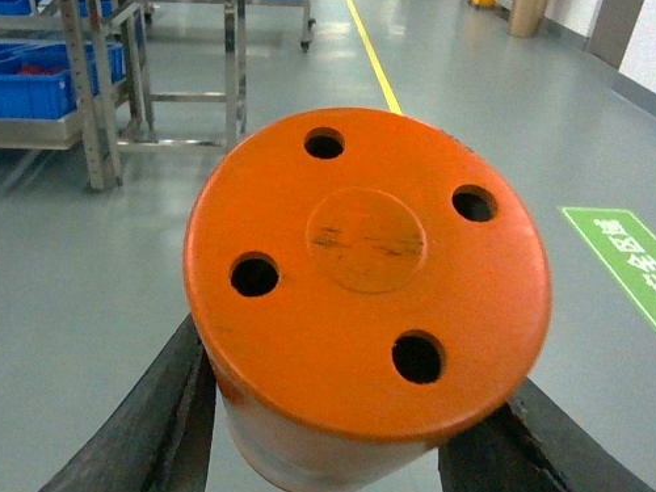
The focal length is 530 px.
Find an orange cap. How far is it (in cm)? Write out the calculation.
Pixel: (366, 266)
Edge pixels: (187, 235), (549, 317)
Size in pixels = √((549 - 187)² + (317 - 235)²) = 371 px
Physical size ≈ 4.6 cm
Distance from the camera = focal length · physical size / size in pixels = 530 · 4.6 / 371 = 6.6 cm
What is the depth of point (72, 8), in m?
1.725
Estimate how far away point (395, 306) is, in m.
0.063
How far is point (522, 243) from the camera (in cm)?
6.6
